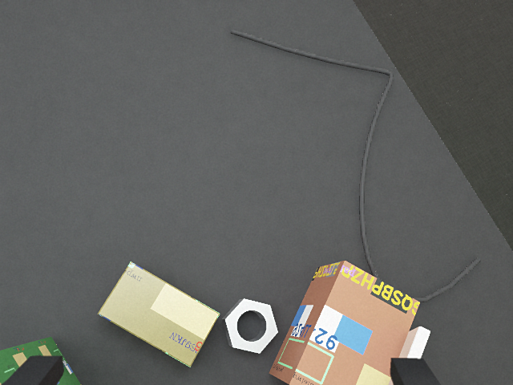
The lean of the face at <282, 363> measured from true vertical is 0 deg.
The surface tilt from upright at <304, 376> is 90 deg.
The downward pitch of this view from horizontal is 73 deg.
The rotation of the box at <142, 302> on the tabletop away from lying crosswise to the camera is 29 deg.
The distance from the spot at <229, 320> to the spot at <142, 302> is 2.4 in.
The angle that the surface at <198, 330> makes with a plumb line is 90 deg.
